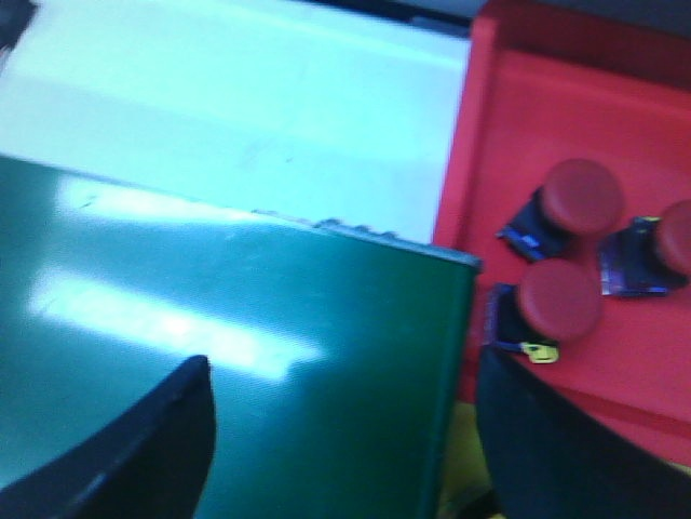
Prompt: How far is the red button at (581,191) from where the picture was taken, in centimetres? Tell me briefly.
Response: Approximately 25.6 centimetres.

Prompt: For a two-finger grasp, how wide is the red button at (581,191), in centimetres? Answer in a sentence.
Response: It's about 3.8 centimetres across.

